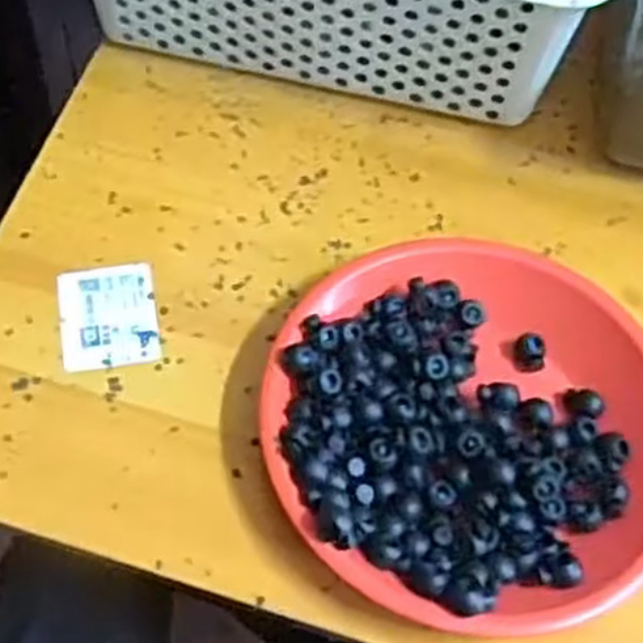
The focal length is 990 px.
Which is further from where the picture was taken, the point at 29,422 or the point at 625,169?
the point at 625,169

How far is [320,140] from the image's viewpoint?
582mm

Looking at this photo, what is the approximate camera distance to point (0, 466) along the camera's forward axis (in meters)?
0.470

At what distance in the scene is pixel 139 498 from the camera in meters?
0.470

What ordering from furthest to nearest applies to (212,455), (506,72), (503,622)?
(506,72)
(212,455)
(503,622)

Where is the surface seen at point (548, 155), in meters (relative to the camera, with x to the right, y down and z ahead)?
(0.131, -0.097, 0.583)

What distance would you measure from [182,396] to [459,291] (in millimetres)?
152

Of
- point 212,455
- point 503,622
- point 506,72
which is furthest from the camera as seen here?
point 506,72

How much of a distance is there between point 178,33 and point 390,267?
0.661 ft

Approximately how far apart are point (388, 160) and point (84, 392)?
221 millimetres

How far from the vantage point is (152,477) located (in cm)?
47.6

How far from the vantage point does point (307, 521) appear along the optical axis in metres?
0.440

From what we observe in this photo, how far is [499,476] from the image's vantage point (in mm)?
463

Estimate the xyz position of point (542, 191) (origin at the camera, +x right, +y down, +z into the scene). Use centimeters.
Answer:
(12.5, -7.4, 57.2)

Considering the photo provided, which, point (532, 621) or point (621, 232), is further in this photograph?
point (621, 232)

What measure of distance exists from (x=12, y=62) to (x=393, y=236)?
0.379 metres

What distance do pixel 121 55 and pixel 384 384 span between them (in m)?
0.277

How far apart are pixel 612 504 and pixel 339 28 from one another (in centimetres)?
28.6

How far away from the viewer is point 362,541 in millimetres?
442

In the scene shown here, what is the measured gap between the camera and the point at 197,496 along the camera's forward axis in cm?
47.1

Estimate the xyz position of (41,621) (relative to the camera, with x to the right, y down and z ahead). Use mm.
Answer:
(-158, 168, 551)

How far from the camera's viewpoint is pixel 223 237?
0.543m
